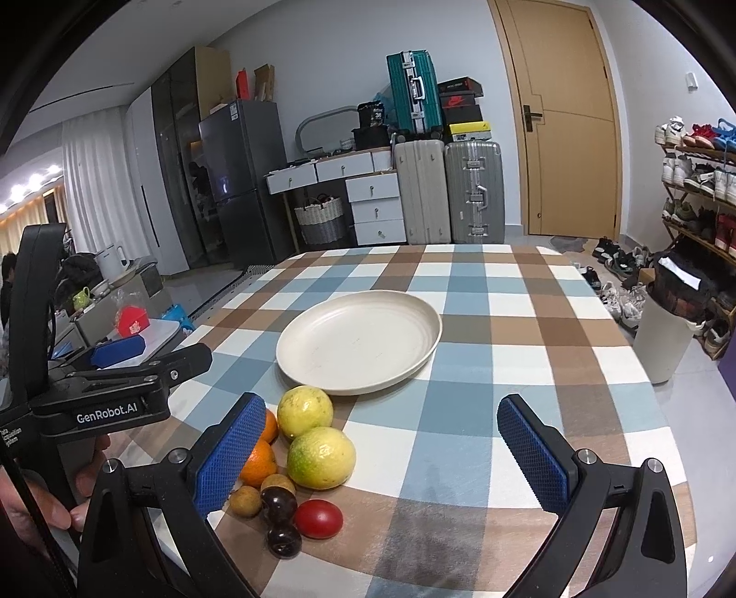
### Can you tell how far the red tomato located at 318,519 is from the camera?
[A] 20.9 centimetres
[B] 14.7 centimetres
[B] 14.7 centimetres

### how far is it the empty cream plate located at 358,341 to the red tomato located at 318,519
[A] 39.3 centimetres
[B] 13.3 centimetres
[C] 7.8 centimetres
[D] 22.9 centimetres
[D] 22.9 centimetres

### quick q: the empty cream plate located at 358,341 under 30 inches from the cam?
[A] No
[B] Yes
[B] Yes

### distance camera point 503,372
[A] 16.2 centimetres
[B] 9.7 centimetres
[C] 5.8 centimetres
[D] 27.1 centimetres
[D] 27.1 centimetres

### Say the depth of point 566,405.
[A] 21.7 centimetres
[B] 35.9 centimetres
[A] 21.7 centimetres

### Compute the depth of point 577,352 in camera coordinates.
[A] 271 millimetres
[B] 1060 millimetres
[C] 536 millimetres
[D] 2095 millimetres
[A] 271 millimetres

